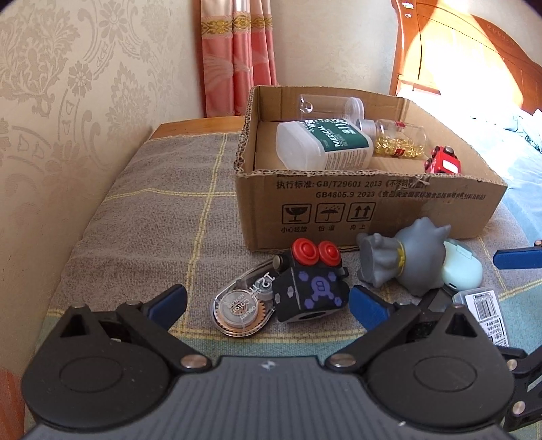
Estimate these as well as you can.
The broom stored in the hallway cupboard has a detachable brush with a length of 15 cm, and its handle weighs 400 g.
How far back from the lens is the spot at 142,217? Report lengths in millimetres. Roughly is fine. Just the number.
227
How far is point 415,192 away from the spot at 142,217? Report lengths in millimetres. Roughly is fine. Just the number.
239
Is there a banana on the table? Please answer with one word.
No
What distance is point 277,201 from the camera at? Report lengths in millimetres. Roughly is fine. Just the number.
164
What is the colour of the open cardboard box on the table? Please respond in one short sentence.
The cardboard box is brown.
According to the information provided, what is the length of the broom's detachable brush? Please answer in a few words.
15 cm
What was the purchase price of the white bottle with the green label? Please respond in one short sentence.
The photo does not show what the bottle cost, so its price cannot be determined.
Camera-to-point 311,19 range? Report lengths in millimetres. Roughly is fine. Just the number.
944
